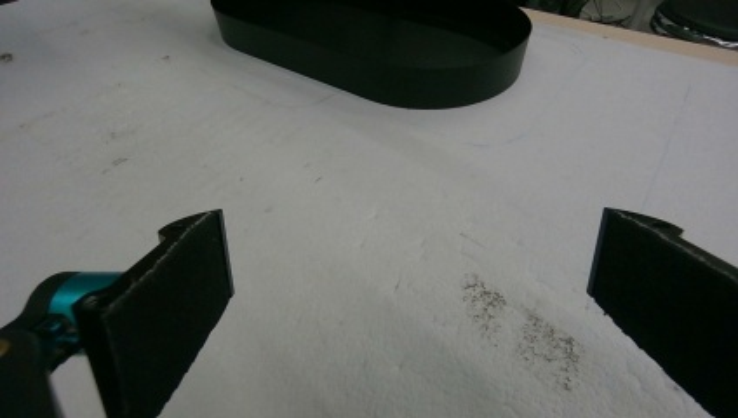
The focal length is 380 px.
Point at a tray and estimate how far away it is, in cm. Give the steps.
Location: (375, 44)
Opposite edges: (249, 54), (524, 54)
Span in the image = 524 − 249 = 275 px
Real span ≈ 21.9 cm
Distance from the camera = focal length × real span / span in the image = 380 × 21.9 / 275 = 30.3 cm
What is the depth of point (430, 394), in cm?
13.3
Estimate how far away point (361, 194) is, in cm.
20.3
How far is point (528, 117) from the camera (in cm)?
24.9
